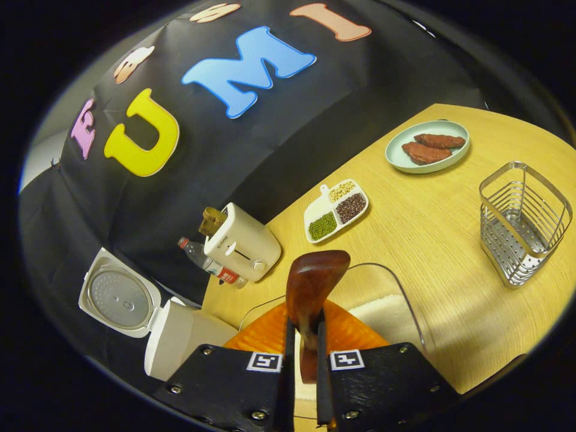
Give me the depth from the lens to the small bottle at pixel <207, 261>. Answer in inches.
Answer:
17.7 inches
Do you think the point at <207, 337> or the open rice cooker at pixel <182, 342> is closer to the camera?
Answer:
the open rice cooker at pixel <182, 342>
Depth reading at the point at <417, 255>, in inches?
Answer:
8.8 inches
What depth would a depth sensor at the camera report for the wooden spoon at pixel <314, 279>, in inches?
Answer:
3.4 inches
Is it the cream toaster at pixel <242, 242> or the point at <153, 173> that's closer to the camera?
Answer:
the cream toaster at pixel <242, 242>
